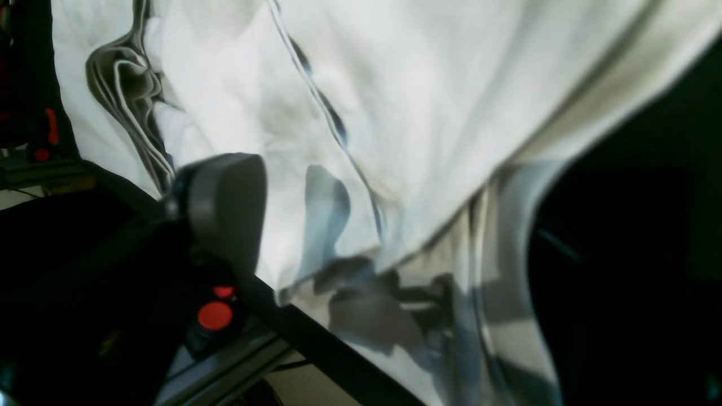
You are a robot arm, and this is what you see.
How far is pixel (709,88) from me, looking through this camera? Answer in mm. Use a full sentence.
The distance between the lens and pixel (709,88) is 74 millimeters.
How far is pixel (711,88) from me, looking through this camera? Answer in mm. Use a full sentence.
The distance between the lens and pixel (711,88) is 74 millimeters.
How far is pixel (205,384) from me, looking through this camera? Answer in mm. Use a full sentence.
The distance between the lens and pixel (205,384) is 264 millimeters.
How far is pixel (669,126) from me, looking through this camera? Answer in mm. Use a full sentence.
The distance between the lens and pixel (669,126) is 69 millimeters.
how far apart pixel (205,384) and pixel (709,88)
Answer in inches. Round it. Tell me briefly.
Straight-line distance, pixel (205,384) to pixel (709,88): 14 inches.
